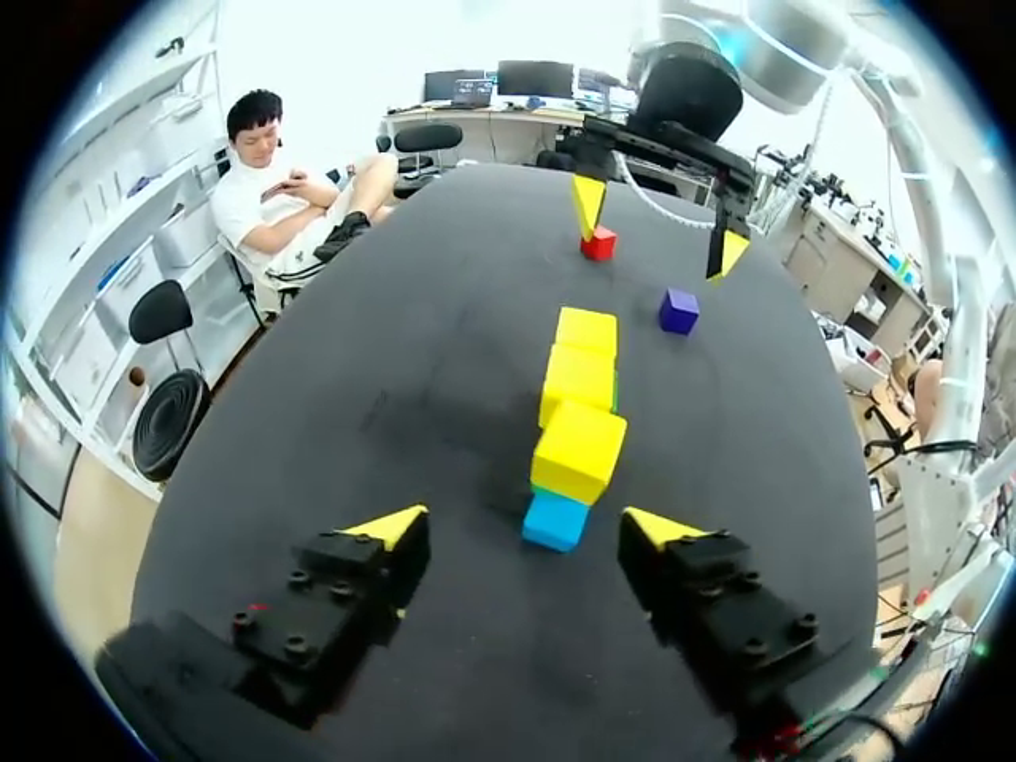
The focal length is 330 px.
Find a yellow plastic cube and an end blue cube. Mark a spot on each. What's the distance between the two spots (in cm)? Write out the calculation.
Yellow plastic cube: at (583, 329), depth ≈ 16.9 cm
End blue cube: at (556, 519), depth ≈ 16.7 cm
Gap across the image ≈ 10.1 cm
Depth gap = 16.9 - 16.7 = 0.2 cm
Distance = √(gap across the image² + depth gap²) = √(10.1² + 0.2²) = 10.1 cm
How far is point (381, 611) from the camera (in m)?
0.064
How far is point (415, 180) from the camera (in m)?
1.180
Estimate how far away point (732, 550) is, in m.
0.063
